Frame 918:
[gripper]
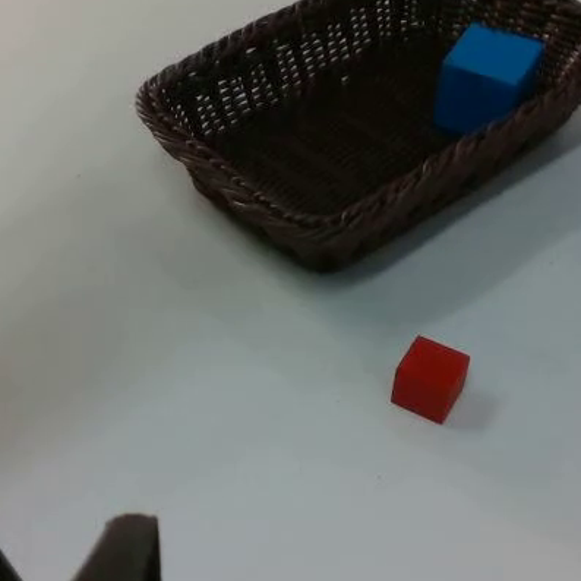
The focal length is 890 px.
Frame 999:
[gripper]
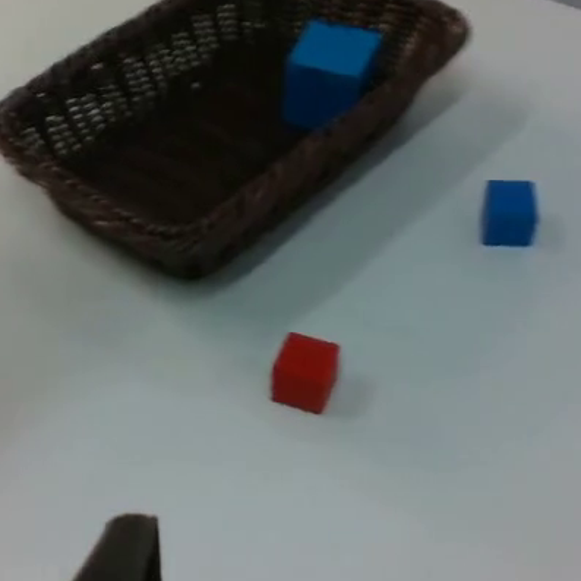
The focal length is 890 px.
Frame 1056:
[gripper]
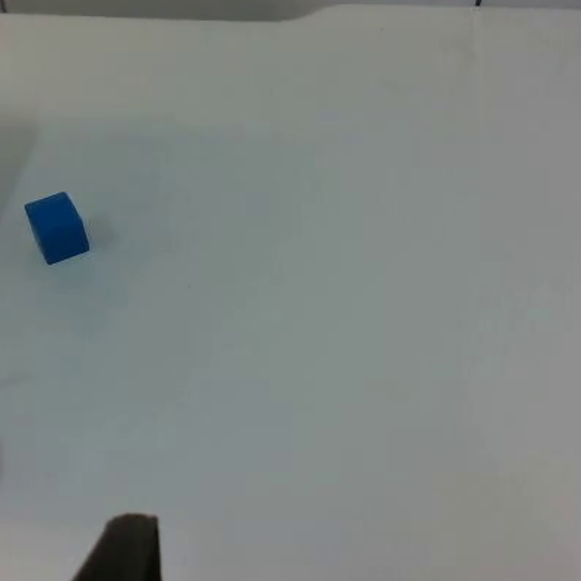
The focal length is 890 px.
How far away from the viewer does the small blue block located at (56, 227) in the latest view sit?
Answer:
53.5 cm or so.
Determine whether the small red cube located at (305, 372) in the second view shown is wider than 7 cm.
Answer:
Nope
